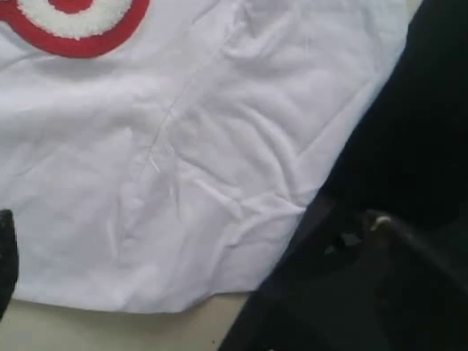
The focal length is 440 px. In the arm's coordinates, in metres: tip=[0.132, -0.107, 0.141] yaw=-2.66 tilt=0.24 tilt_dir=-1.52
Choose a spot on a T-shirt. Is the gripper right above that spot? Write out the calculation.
T-shirt: at (140, 91)
Going straight down, the gripper lands at: (164, 143)
Error right in the picture ≈ -0.015 m
Error up in the picture ≈ 0.032 m
Picture right, in the arm's axes = (cos(yaw), sin(yaw)) = (cos(-2.66), sin(-2.66)) = (-0.886, -0.463)
Picture up, in the arm's axes = (-sin(yaw), cos(yaw)) = (0.463, -0.886)
Move = error right × picture right + error up × picture up = -0.015 × (-0.886, -0.463) + 0.032 × (0.463, -0.886) = (0.028, -0.021) m
Goal = tip + move = (0.132, -0.107) + (0.028, -0.021) = (0.160, -0.128) m
Distance to move = √(0.028² + (-0.021)²) = 0.035 m
Lined up (within 0.02 m)? 0.035 ≥ 0.02, so no
